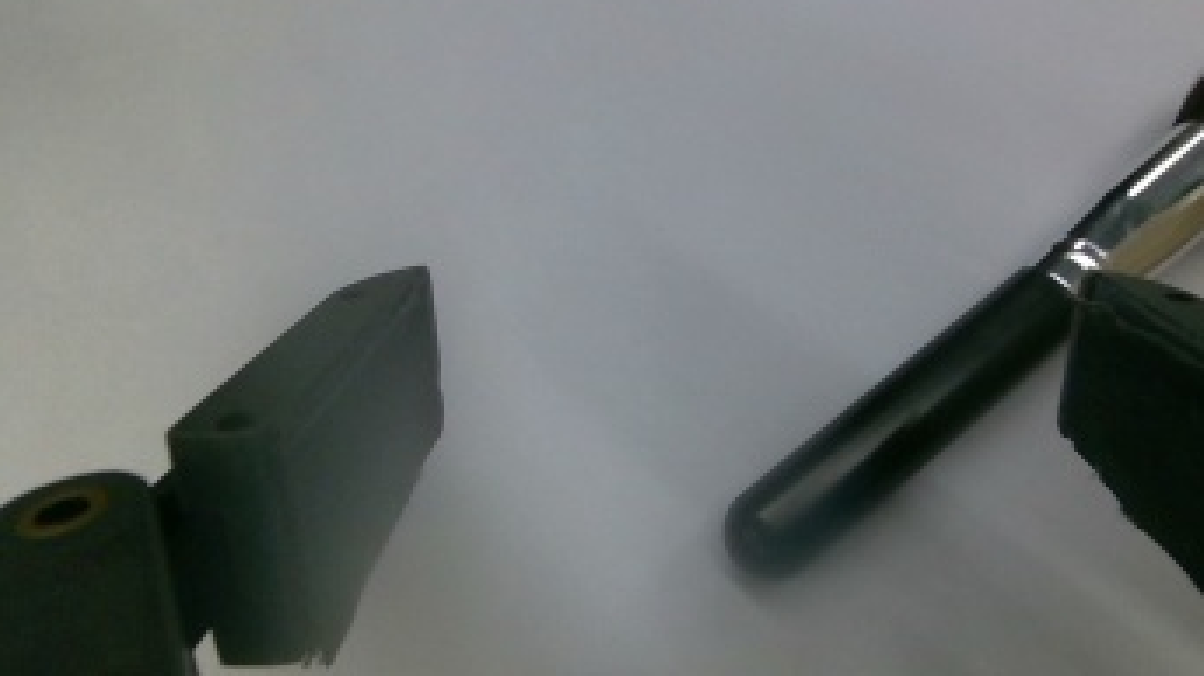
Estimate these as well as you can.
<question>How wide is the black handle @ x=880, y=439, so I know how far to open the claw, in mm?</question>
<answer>15 millimetres</answer>
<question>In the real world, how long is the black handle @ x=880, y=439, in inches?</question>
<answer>3.1 inches</answer>
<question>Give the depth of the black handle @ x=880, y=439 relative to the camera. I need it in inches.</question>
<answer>5.3 inches</answer>
